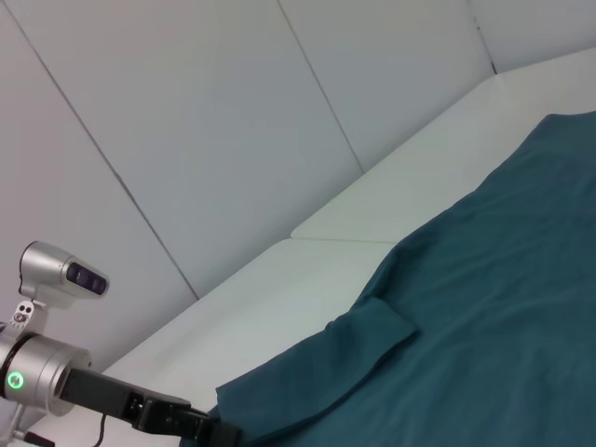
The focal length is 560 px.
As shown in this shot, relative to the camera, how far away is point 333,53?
1006 millimetres

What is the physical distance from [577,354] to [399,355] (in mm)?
141

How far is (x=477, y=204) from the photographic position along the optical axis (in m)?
0.656

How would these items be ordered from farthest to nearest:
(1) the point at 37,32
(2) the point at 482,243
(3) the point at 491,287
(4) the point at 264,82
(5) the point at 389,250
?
1. (4) the point at 264,82
2. (1) the point at 37,32
3. (5) the point at 389,250
4. (2) the point at 482,243
5. (3) the point at 491,287

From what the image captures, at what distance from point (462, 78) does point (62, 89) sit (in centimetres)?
74.5

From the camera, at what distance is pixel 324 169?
40.15 inches

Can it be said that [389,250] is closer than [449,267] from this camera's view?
No

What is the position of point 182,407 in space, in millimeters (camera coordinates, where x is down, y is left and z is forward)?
(147, 97, 459)

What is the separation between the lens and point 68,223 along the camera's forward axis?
0.830 metres

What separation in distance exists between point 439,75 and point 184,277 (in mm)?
626

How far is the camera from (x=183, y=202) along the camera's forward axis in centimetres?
90.6

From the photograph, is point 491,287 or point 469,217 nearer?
point 491,287

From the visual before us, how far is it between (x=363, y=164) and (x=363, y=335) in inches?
23.22

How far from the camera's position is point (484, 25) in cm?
112.1

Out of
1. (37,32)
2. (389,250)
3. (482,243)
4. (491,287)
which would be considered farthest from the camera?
(37,32)

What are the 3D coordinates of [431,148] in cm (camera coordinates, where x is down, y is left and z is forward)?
(-13.0, -21.6, 95.2)

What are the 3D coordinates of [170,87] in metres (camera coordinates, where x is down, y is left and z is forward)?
(-0.215, 0.206, 0.881)

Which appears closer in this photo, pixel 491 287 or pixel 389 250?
pixel 491 287

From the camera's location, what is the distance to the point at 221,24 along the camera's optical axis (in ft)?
2.979

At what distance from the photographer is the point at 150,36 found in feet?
2.824

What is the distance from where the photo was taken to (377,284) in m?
0.580

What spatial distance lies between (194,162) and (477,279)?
0.534m

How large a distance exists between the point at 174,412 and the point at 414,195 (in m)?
0.477
